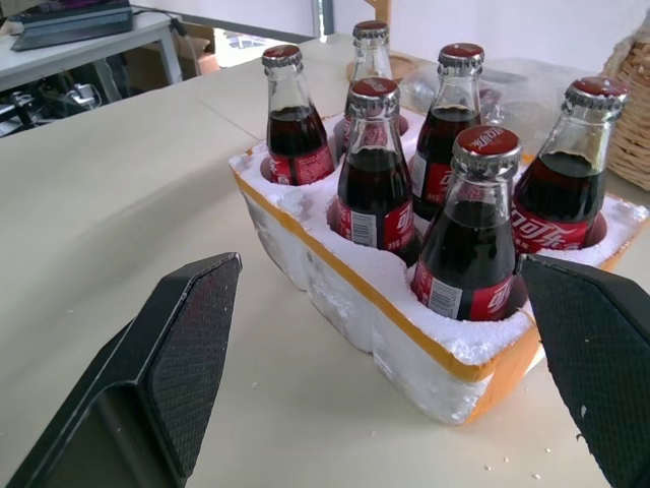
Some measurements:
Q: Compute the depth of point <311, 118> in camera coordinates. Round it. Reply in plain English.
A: It's 29 cm away.
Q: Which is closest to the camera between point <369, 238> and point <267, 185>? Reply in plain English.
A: That would be point <369, 238>.
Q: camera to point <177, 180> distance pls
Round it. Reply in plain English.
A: Around 49 cm.
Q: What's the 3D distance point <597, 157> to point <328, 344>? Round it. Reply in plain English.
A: My estimate is 21 cm.
